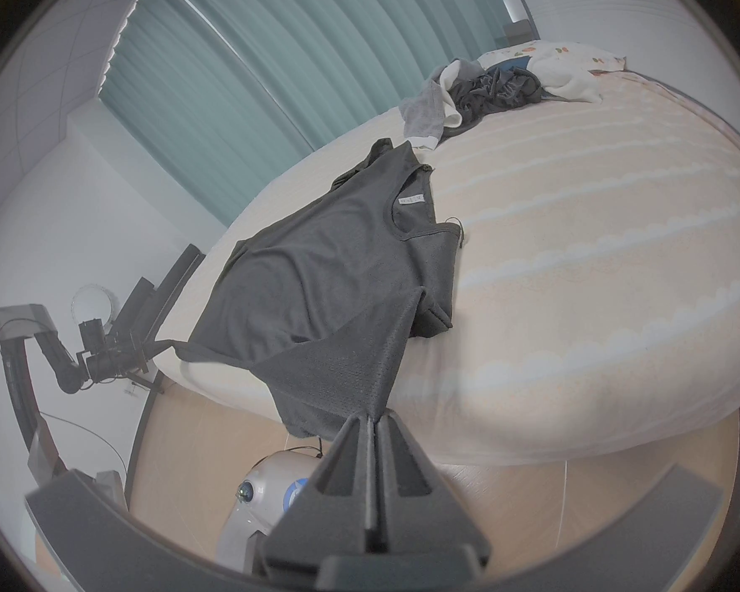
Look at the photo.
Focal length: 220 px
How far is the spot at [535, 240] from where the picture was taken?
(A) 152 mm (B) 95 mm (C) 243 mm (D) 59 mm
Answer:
A
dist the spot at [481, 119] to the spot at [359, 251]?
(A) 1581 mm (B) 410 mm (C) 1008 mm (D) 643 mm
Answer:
B
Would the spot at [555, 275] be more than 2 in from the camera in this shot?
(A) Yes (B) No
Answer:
A
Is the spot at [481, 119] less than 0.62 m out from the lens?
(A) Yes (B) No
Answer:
A
